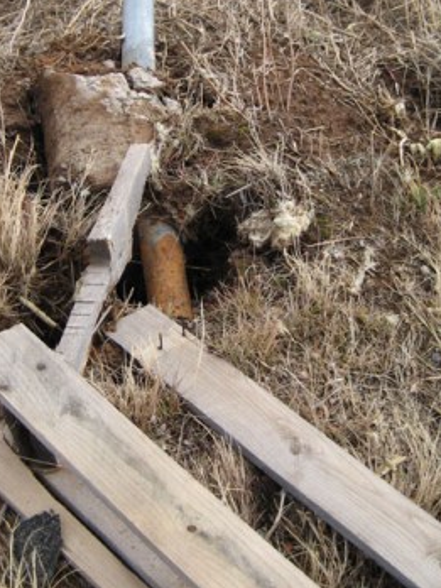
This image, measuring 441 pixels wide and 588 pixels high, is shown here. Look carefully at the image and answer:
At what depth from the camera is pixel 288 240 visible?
9.00 feet

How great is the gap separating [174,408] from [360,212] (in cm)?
103

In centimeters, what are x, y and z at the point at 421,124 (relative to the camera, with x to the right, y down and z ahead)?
(75, -64, 328)

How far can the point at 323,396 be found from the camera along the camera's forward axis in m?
2.37

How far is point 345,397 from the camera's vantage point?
2351 millimetres

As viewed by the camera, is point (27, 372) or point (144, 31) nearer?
point (27, 372)

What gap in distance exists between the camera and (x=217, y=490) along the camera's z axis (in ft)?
6.94

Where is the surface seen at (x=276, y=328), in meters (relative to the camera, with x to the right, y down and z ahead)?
(0.15, 0.09, 2.47)

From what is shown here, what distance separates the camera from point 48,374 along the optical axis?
2139 mm

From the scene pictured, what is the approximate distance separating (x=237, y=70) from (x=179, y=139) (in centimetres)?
47

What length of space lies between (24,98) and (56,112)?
10.8 inches

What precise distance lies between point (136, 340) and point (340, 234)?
2.63ft

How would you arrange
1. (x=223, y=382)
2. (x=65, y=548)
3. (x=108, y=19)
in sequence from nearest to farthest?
(x=65, y=548) → (x=223, y=382) → (x=108, y=19)

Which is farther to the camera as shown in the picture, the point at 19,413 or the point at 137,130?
the point at 137,130

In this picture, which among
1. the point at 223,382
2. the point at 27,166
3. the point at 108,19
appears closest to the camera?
the point at 223,382

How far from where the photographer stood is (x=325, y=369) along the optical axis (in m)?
2.43

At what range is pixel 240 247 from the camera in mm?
2868

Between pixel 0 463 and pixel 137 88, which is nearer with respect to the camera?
pixel 0 463

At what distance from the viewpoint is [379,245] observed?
2.82 m

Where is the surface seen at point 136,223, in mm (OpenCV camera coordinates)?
(-284, -235, 2900)

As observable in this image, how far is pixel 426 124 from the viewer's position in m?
3.25

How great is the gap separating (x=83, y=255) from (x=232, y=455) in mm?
915

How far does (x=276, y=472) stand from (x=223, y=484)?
127 mm
